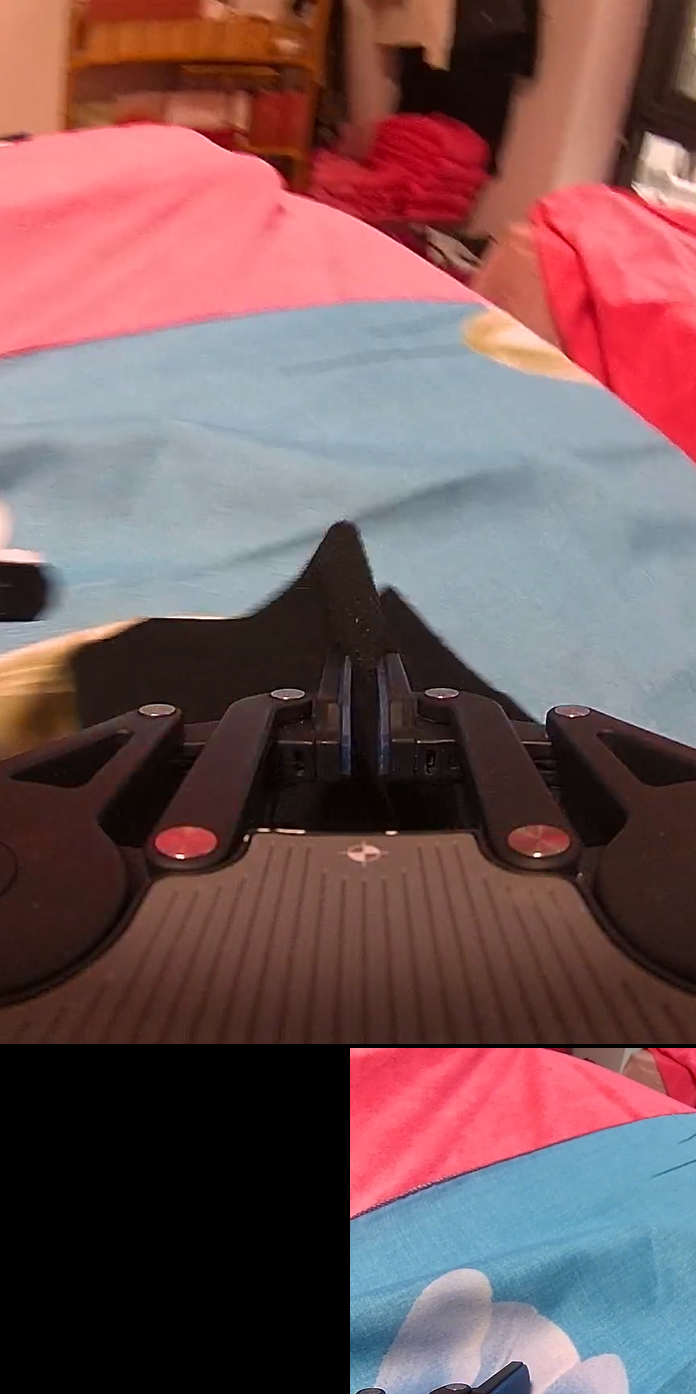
| the pink-red blanket at (388, 1095) camera depth (m) | 0.34 |
| the spot at pixel (457, 1181) camera depth (m) | 0.26 |
| the spot at pixel (653, 1217) camera depth (m) | 0.25 |
| the spot at pixel (408, 1338) camera depth (m) | 0.15 |
| the spot at pixel (448, 1248) camera depth (m) | 0.21 |
